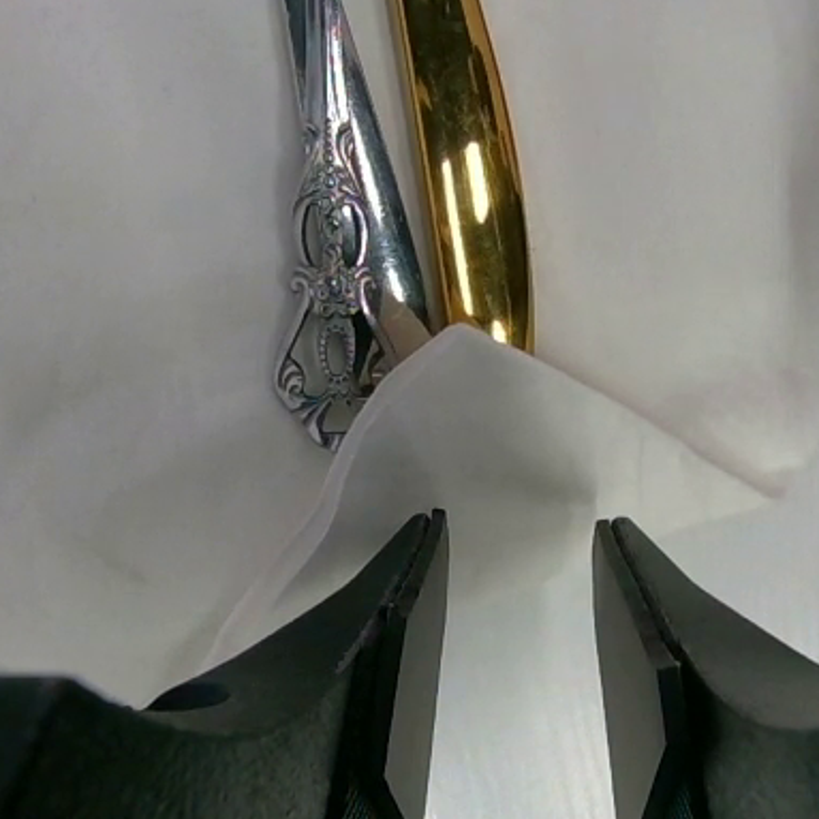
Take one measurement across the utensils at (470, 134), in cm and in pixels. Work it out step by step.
Actual size ≈ 1.5 cm
Endpoints: (420, 143), (509, 128)
Size in the image = √((509 − 420)² + (143 − 128)²) = 90 px
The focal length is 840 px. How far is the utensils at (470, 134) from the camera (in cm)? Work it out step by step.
Distance from the camera = focal length × actual size ÷ size in the image = 840 × 1.5 ÷ 90 = 14.0 cm
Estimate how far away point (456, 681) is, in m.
0.17
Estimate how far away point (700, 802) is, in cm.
6.2
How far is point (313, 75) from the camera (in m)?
0.13
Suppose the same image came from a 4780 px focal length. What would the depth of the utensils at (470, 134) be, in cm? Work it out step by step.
Distance from the camera = focal length × actual size ÷ size in the image = 4780 × 1.5 ÷ 90 = 79.7 cm
